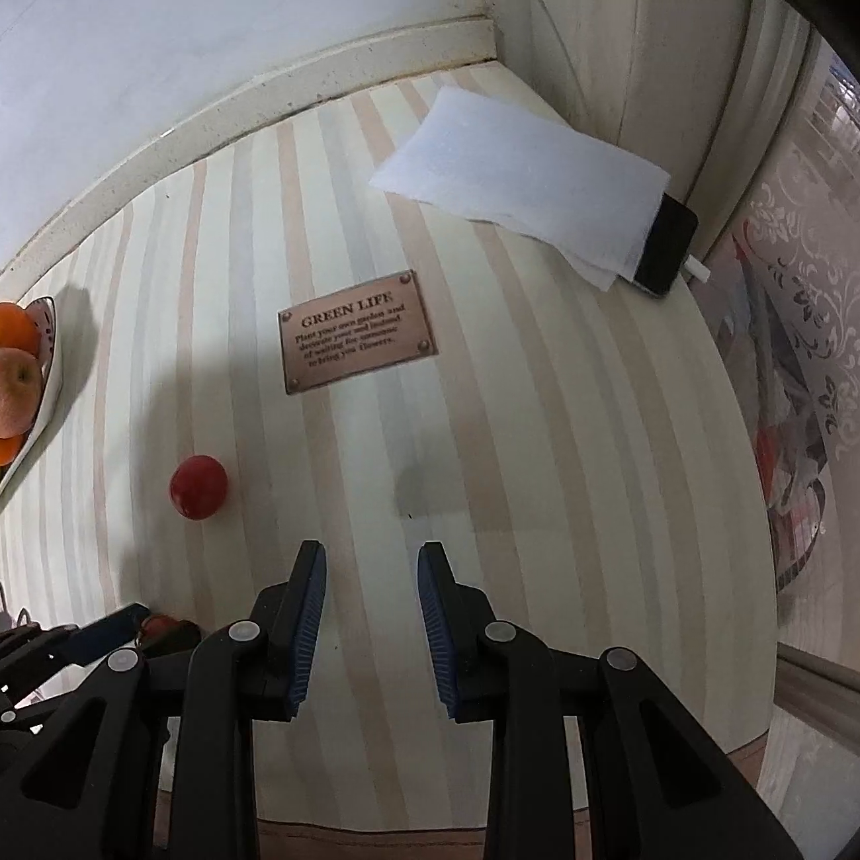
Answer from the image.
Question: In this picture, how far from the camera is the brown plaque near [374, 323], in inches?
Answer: The camera is 7.4 in from the brown plaque near [374, 323].

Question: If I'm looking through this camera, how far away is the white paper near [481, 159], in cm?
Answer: 17.5 cm from the camera.

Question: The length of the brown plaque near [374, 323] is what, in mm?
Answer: 73 mm or so.

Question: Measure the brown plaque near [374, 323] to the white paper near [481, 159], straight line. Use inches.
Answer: Somewhere around 4.5 in.

